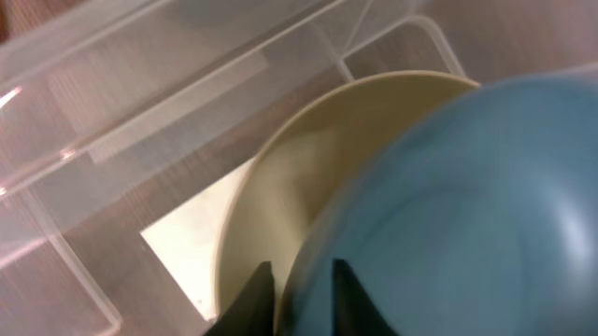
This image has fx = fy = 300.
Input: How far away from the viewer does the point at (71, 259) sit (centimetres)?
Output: 18.3 centimetres
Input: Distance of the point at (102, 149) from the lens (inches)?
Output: 7.3 inches
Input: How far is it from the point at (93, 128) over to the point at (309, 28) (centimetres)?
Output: 15.3 centimetres
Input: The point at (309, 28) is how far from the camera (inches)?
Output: 8.2 inches
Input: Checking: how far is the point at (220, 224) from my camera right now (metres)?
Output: 0.197 metres
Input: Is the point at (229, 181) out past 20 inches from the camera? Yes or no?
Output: no
